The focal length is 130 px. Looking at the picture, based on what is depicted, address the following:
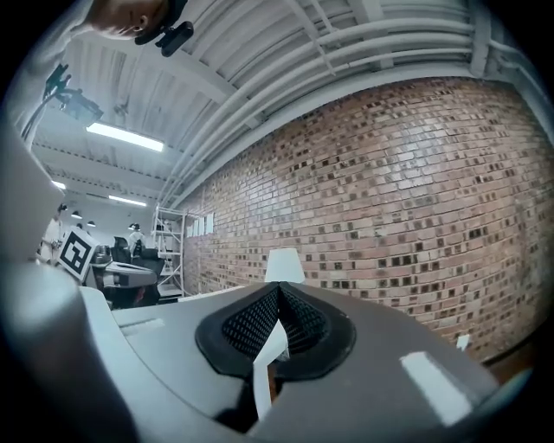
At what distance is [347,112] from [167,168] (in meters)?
3.791

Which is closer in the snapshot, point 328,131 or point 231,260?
point 328,131

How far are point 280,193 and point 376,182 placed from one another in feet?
2.398

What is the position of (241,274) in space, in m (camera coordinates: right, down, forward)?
(-0.372, 0.575, 1.230)

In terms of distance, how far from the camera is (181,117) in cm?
142.5

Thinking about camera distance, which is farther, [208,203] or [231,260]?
[208,203]

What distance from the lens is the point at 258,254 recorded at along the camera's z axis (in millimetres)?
1145

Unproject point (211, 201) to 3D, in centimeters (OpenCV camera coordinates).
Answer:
(-103.0, -25.7, 186.4)

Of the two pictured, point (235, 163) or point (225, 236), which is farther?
point (235, 163)

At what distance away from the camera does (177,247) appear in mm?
2573

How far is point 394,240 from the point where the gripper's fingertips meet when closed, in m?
0.821

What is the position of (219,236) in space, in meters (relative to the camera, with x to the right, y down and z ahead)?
(-0.759, 0.241, 1.575)

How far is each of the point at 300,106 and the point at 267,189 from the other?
100.4cm

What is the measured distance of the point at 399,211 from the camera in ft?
1.946

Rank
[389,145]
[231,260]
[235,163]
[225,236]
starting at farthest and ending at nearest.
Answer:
[235,163]
[225,236]
[231,260]
[389,145]

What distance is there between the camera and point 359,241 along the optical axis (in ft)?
2.311

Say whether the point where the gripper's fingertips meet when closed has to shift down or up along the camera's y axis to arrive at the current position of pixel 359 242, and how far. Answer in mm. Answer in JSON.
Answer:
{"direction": "down", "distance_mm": 97}

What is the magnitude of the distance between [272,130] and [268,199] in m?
0.856

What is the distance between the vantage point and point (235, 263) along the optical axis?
4.289 ft

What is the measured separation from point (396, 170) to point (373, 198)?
239 millimetres

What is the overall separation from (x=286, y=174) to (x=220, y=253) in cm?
121.6

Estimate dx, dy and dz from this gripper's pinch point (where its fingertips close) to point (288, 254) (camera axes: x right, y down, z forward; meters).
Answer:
(0.057, 0.132, 0.531)

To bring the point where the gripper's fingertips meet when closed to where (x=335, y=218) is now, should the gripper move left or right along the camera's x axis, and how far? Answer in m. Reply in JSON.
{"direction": "right", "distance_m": 0.378}

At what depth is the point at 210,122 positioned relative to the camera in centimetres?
125.9

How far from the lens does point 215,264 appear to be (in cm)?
153.6

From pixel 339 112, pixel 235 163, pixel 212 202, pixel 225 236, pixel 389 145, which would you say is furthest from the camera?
pixel 212 202

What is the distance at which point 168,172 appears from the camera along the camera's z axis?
273.0cm
